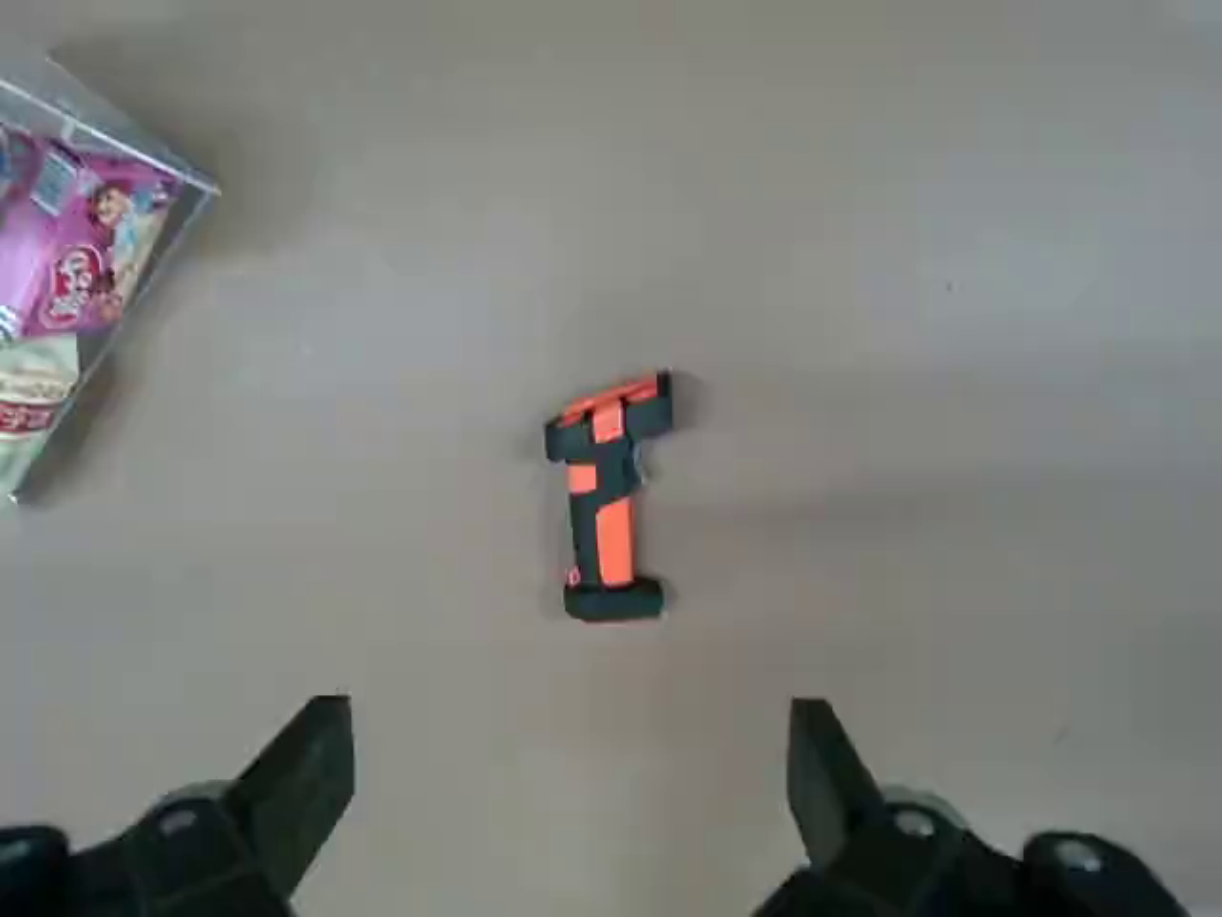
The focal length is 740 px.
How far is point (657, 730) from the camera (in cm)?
63.2
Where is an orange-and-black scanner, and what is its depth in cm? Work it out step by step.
Location: (600, 428)
Edges: (607, 391), (617, 620)
Size in pixels = √((617 - 607)² + (620 - 391)²) = 229 px
Physical size ≈ 18.2 cm
Depth = focal length × physical size / size in pixels = 740 × 18.2 / 229 = 58.8 cm
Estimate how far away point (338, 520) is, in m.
0.614
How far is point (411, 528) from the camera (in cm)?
61.4
